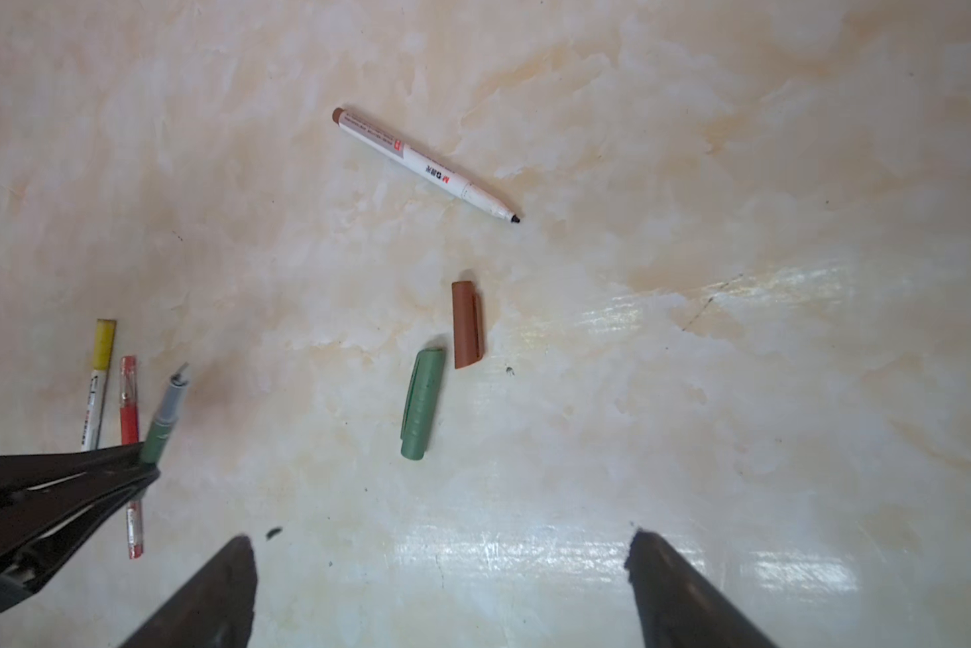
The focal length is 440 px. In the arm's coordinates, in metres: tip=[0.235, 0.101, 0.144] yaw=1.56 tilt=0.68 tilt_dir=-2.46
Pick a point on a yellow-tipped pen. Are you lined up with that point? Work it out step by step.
Yellow-tipped pen: at (96, 381)
Going straight down, the gripper lands at: (565, 424)
Error right in the picture: about -0.389 m
Error up in the picture: about 0.000 m
Picture right, in the arm's axes = (cos(yaw), sin(yaw)) = (cos(1.56), sin(1.56)) = (0.011, 1.000)
Picture up, in the arm's axes = (-sin(yaw), cos(yaw)) = (-1.000, 0.011)
Move = error right * picture right + error up * picture up = -0.389 * (0.011, 1.000) + 0.000 * (-1.000, 0.011) = (-0.004, -0.389) m
Target = tip + move = (0.235, 0.101) + (-0.004, -0.389) = (0.231, -0.288) m
Distance to move = sqrt((-0.004)^2 + (-0.389)^2) = 0.389 m
Lined up (within 0.02 m)? 0.389 >= 0.02, so no
